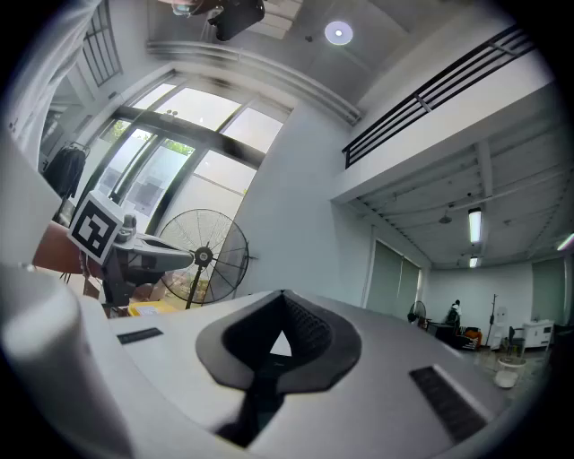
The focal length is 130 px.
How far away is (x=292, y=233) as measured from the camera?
5.627 feet

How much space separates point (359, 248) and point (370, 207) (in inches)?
32.04

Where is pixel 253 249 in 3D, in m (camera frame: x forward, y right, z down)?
(1.492, -0.364, 0.266)

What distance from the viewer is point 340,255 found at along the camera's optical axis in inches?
76.76

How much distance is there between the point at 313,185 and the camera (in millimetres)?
2001

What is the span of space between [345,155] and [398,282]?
3.437 meters

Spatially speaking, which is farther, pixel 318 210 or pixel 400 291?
pixel 400 291

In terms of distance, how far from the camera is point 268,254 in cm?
154.6

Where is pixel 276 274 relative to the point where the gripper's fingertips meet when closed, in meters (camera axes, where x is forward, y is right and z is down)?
(1.425, -0.098, 0.517)

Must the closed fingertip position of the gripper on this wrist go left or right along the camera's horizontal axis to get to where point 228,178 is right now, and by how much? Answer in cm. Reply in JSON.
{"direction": "left", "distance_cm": 84.0}

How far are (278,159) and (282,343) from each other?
6.723ft

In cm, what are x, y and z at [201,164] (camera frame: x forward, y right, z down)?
(173.7, -126.0, -92.4)

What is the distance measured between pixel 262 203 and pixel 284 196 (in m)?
0.325

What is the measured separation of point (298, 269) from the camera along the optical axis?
1.647 m

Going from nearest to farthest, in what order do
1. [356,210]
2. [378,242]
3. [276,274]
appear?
[276,274] < [356,210] < [378,242]

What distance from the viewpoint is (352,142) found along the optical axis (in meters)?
2.274

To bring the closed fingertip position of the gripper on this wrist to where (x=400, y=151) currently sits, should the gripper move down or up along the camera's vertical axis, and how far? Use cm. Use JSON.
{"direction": "up", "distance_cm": 84.1}

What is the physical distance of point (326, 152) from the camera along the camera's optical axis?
7.519ft

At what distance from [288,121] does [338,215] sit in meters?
1.925

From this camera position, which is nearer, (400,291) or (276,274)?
(276,274)

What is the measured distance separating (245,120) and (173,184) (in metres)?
1.784

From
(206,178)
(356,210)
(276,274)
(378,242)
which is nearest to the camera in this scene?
(276,274)

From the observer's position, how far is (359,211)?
218.5 centimetres

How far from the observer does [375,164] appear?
138.3 centimetres

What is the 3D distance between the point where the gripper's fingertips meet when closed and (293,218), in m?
1.668

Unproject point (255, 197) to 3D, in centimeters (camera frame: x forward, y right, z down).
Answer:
(161.8, -37.3, -34.9)

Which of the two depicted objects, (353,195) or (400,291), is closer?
(353,195)
